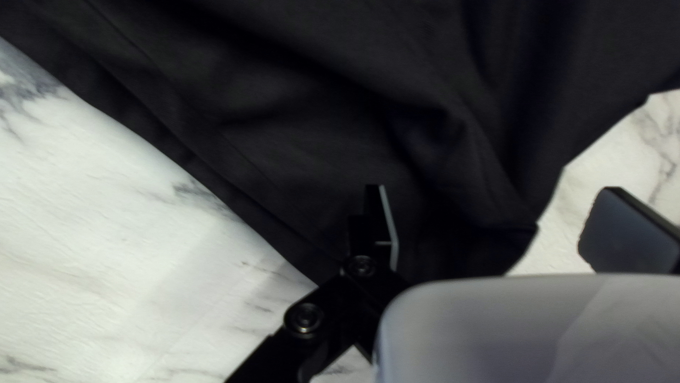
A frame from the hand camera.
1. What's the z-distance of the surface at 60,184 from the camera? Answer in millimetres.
187 mm.
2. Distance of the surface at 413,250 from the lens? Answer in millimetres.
203 mm.
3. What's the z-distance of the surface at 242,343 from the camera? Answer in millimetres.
265 mm.
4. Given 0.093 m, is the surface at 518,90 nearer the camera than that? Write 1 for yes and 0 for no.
0
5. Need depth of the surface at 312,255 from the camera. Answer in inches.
7.9 in.
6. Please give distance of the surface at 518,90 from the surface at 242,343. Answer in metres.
0.237 m.
